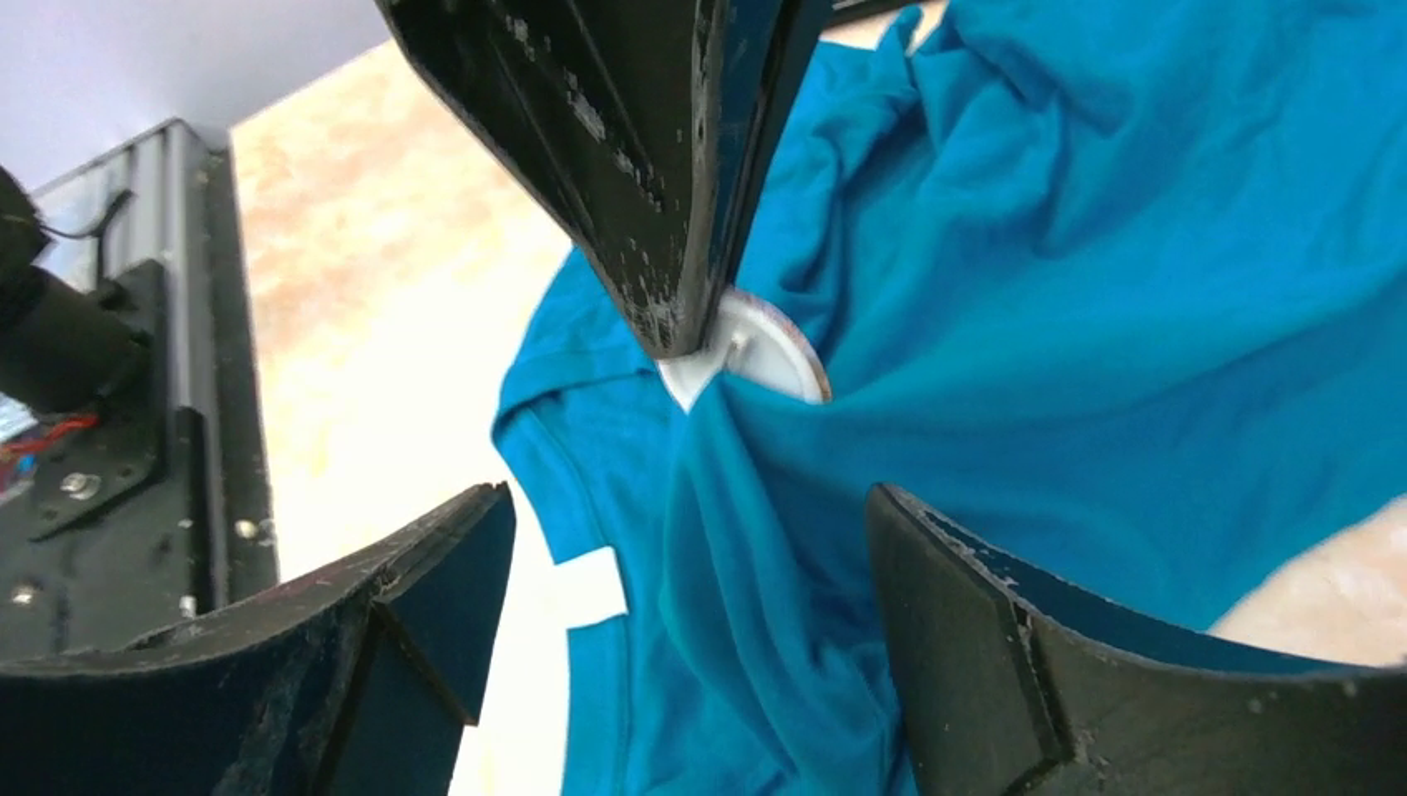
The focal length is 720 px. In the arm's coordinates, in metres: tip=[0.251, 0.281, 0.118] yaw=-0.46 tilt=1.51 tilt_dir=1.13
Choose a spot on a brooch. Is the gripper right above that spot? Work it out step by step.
Brooch: at (760, 349)
Where the gripper would land: (770, 653)
Gap right in the image: about 0.021 m
Gap up in the image: about 0.021 m
Image right, in the arm's axes = (cos(yaw), sin(yaw)) = (cos(-0.46), sin(-0.46)) = (0.896, -0.444)
Image up, in the arm's axes = (-sin(yaw), cos(yaw)) = (0.444, 0.896)
Move = gap right * image right + gap up * image up = 0.021 * (0.896, -0.444) + 0.021 * (0.444, 0.896) = (0.028, 0.009) m
New position = tip + move = (0.251, 0.281) + (0.028, 0.009) = (0.279, 0.290) m
Distance to move = sqrt(0.028^2 + 0.009^2) = 0.029 m
Lined up (within 0.02 m)? 0.029 >= 0.02, so no
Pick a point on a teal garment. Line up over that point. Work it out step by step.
Teal garment: at (1079, 282)
Where the gripper would land: (770, 653)
Gap right in the image: about 0.128 m
Gap up in the image: about 0.127 m
Image right, in the arm's axes = (cos(yaw), sin(yaw)) = (cos(-0.46), sin(-0.46)) = (0.896, -0.444)
Image up, in the arm's axes = (-sin(yaw), cos(yaw)) = (0.444, 0.896)
Move = gap right * image right + gap up * image up = 0.128 * (0.896, -0.444) + 0.127 * (0.444, 0.896) = (0.171, 0.057) m
New position = tip + move = (0.251, 0.281) + (0.171, 0.057) = (0.422, 0.338) m
Distance to move = sqrt(0.171^2 + 0.057^2) = 0.180 m
Lined up before moving (within 0.02 m)? 0.180 >= 0.02, so no
